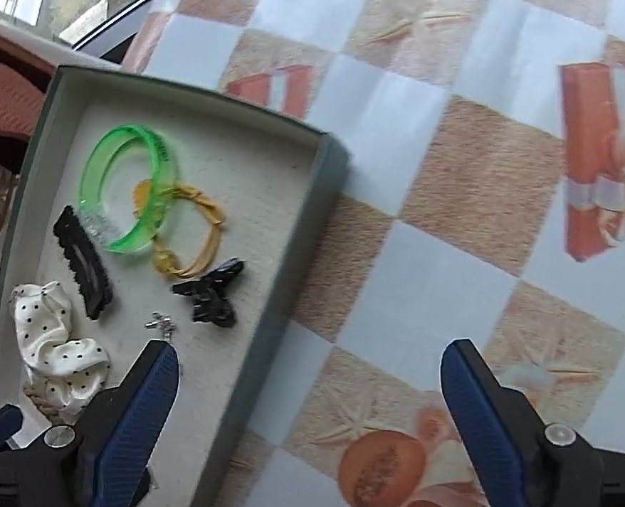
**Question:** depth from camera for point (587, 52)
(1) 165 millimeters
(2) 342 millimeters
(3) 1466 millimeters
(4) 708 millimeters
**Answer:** 1

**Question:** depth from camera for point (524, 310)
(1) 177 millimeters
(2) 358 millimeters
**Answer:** 1

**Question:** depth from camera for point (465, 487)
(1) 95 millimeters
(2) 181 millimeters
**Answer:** 2

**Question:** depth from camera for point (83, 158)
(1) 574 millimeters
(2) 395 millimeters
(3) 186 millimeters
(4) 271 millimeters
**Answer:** 4

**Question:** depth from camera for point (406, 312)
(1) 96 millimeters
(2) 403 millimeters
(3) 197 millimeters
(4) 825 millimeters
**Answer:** 3

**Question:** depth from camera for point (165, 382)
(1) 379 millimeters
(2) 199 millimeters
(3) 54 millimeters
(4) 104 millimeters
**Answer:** 4

